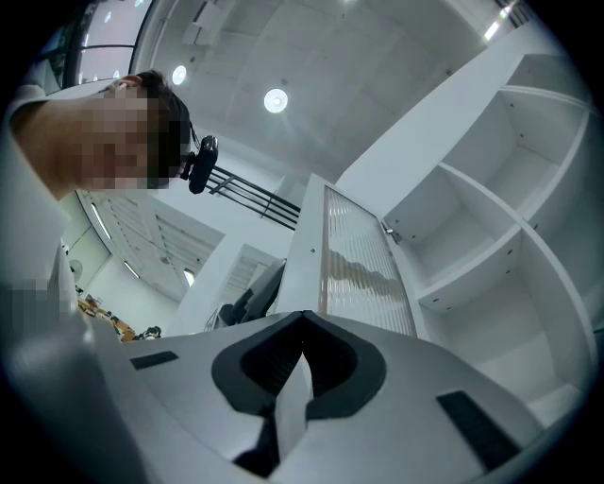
deeper of point (260, 249) and point (202, 293) = Point (260, 249)
sensor-to-point (331, 166) distance = 420 centimetres
point (354, 146) distance from point (260, 249) = 420 centimetres
point (253, 250) depth (from camera) = 142 centimetres
lens-to-point (354, 146) distance = 369 centimetres
point (282, 130)/point (330, 174) closer to camera = Point (282, 130)
